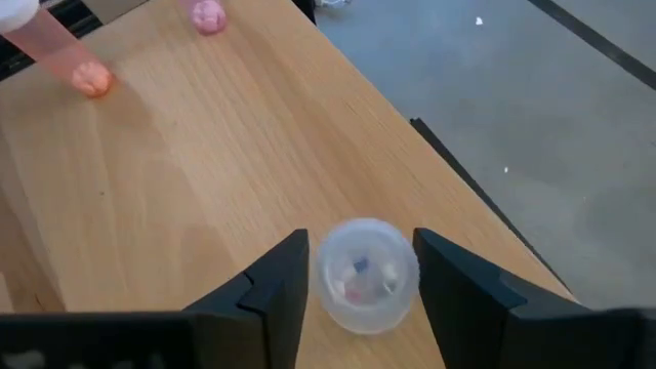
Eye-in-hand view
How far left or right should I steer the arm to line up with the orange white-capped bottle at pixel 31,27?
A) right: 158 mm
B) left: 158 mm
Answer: B)
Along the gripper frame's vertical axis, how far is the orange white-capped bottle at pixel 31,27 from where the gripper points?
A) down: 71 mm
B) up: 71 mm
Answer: B)
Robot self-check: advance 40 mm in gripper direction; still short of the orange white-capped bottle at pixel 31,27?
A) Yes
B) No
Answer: A)
